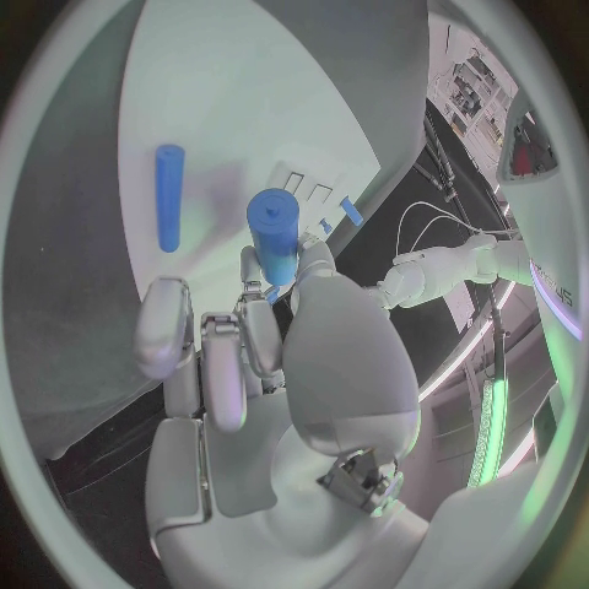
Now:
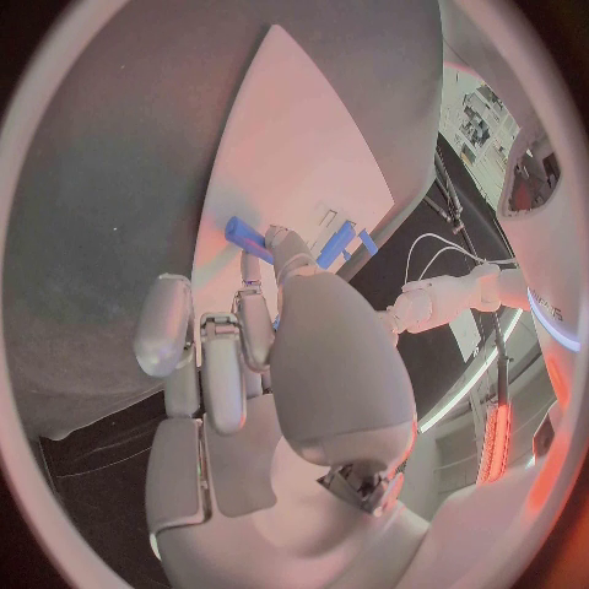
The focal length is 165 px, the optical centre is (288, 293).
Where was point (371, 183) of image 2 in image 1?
[349, 143]
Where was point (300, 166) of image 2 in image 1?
[238, 122]
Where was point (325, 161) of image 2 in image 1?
[278, 112]
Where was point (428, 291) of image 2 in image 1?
[421, 263]
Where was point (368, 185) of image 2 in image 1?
[346, 146]
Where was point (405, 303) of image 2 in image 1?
[396, 277]
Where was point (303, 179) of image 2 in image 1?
[249, 140]
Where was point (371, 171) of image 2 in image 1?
[347, 127]
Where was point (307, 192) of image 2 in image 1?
[258, 156]
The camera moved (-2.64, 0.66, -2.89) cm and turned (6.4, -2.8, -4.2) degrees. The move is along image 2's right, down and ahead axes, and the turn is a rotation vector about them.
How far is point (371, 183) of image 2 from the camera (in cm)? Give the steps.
In image 1: (349, 143)
Lens distortion: too large to triangulate
Estimated depth ≈ 18.6 cm
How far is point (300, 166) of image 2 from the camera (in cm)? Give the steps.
In image 1: (238, 122)
Lens distortion: too large to triangulate
Estimated depth ≈ 10.6 cm
